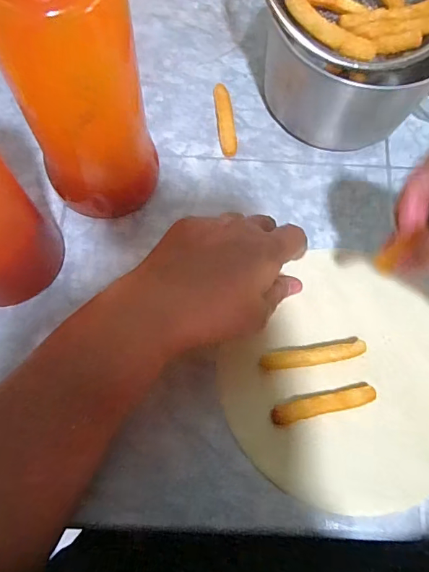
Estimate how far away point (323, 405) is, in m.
0.306
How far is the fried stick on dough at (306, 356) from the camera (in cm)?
32.1
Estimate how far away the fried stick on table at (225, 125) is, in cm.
39.2
